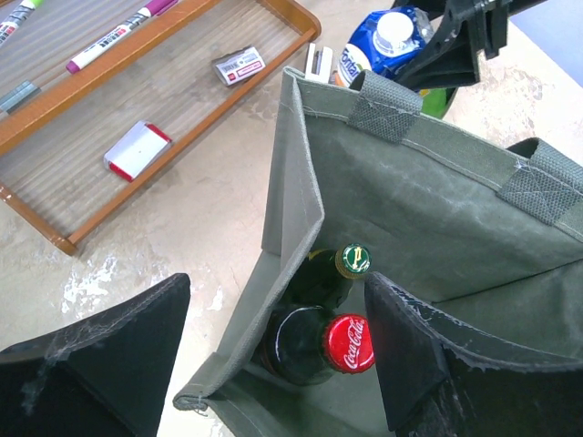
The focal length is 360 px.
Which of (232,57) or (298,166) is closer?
(298,166)

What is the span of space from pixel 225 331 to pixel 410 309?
0.354 meters

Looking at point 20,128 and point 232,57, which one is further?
point 232,57

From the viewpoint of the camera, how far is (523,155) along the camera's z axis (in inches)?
9.02

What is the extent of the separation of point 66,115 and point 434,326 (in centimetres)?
54.1

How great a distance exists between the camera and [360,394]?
1.399 feet

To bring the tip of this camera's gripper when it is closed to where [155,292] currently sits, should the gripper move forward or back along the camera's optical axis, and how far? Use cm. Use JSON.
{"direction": "back", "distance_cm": 3.1}

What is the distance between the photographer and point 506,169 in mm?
235

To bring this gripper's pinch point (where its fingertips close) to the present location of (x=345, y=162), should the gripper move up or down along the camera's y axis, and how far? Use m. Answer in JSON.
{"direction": "up", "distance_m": 0.073}

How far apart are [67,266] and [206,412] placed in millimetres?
234

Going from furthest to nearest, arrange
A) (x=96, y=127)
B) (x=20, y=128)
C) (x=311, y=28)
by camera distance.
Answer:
(x=311, y=28)
(x=96, y=127)
(x=20, y=128)

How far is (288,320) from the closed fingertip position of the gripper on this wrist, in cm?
11.7

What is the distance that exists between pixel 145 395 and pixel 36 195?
17.23 inches

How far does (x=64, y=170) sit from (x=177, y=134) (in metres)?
0.149

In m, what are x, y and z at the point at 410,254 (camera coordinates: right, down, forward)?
(0.117, 0.033, 0.362)

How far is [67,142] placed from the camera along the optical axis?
0.460 metres

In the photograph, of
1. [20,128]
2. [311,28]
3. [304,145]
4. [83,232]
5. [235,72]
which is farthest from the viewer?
[311,28]

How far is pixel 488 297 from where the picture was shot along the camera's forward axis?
34.0 centimetres

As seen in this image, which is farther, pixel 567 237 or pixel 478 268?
pixel 478 268

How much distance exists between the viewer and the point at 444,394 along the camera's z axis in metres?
0.072

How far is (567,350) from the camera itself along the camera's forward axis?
0.804ft

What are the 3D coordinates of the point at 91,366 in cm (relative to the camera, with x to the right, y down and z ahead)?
(-4.4, 3.1, 7.5)

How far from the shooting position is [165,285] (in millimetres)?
125

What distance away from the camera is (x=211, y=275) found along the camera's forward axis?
442 mm

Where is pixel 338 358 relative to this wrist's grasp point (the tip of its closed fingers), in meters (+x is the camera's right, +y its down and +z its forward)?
(0.028, 0.038, 0.015)

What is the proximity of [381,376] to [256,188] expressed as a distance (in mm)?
393

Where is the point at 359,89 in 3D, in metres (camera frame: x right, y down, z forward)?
(0.041, -0.086, 0.230)
